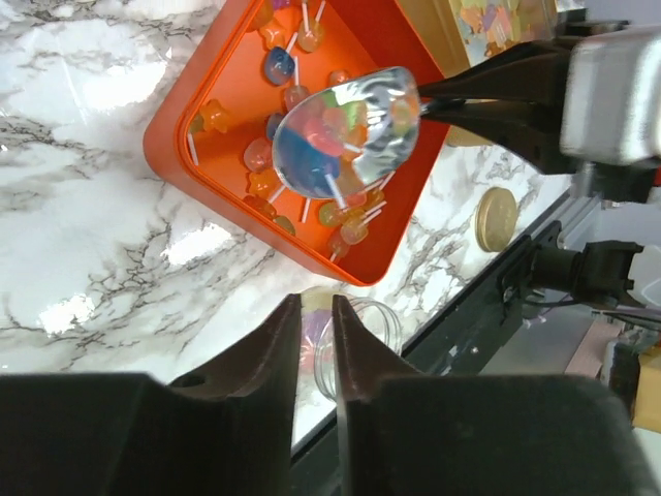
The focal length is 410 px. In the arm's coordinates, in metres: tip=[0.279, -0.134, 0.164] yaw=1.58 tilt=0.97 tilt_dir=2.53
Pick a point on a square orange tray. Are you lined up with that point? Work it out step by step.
Square orange tray: at (370, 36)
Spot straight below the gripper: (174, 258)
Gap right in the picture ≈ 0.155 m
Gap up in the picture ≈ 0.167 m
Picture right, in the arm's axes = (cos(yaw), sin(yaw)) = (cos(1.58), sin(1.58)) = (-0.009, 1.000)
Picture up, in the arm's axes = (-sin(yaw), cos(yaw)) = (-1.000, -0.009)
Move = gap right × picture right + gap up × picture up = 0.155 × (-0.009, 1.000) + 0.167 × (-1.000, -0.009) = (-0.168, 0.153) m
Goal = tip + move = (0.279, -0.134) + (-0.168, 0.153) = (0.111, 0.019) m
Distance to move = √((-0.168)² + 0.153²) = 0.227 m
Lined up (within 0.02 m)? 0.227 ≥ 0.02, so no
